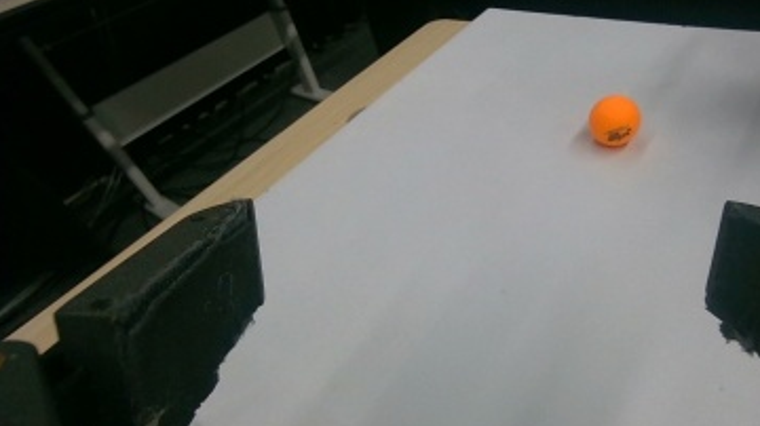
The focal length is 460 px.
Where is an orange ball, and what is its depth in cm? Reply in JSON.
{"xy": [615, 117], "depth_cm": 35.0}
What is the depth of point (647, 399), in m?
0.229
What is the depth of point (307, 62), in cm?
183.4
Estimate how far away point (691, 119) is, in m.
0.382
